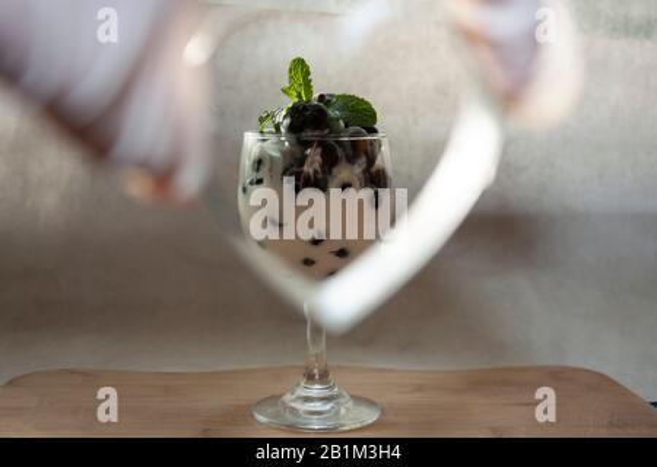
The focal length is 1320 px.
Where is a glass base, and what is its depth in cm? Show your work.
Pixel: (316, 409)
Opposite edges: (251, 409), (380, 410)
Size in the image = √((380 − 251)² + (410 − 409)²) = 129 px
True size ≈ 6.5 cm
Depth = focal length × true size ÷ size in the image = 1320 × 6.5 ÷ 129 = 66.5 cm
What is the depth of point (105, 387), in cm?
69.6
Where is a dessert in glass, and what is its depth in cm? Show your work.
Pixel: (317, 240)
Opposite edges: (300, 59), (314, 429)
Size in the image = √((314 − 300)² + (429 − 59)²) = 370 px
True size ≈ 17.9 cm
Depth = focal length × true size ÷ size in the image = 1320 × 17.9 ÷ 370 = 63.9 cm
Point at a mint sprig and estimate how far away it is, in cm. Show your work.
Pixel: (304, 94)
Opposite edges: (281, 89), (375, 111)
Size in the image = √((375 − 281)² + (111 − 89)²) = 97 px
True size ≈ 4.9 cm
Depth = focal length × true size ÷ size in the image = 1320 × 4.9 ÷ 97 = 66.7 cm
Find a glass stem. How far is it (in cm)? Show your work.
Pixel: (316, 355)
Opposite edges: (307, 308), (319, 386)
Size in the image = √((319 − 307)² + (386 − 308)²) = 79 px
True size ≈ 4.0 cm
Depth = focal length × true size ÷ size in the image = 1320 × 4.0 ÷ 79 = 66.8 cm
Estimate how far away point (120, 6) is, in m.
0.899
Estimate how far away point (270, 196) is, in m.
0.635
